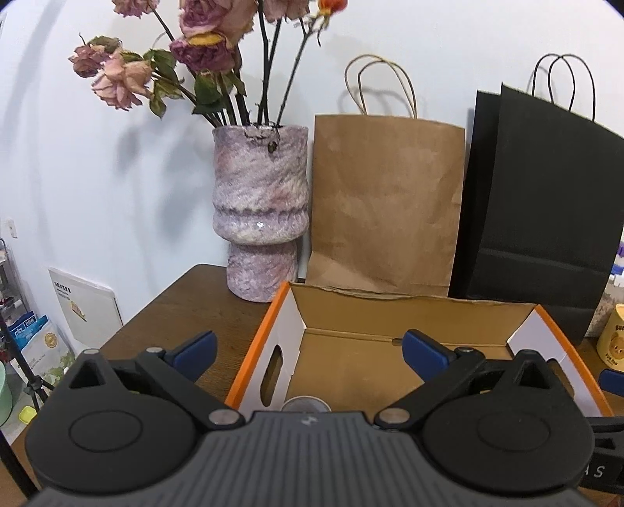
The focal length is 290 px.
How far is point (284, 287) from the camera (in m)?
0.31
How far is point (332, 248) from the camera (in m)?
0.41
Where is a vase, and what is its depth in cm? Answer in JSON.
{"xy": [261, 194], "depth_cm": 33.2}
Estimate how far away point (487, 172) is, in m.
0.29
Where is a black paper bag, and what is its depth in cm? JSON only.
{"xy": [542, 208], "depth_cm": 26.8}
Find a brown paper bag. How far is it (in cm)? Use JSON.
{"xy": [389, 178], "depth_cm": 35.2}
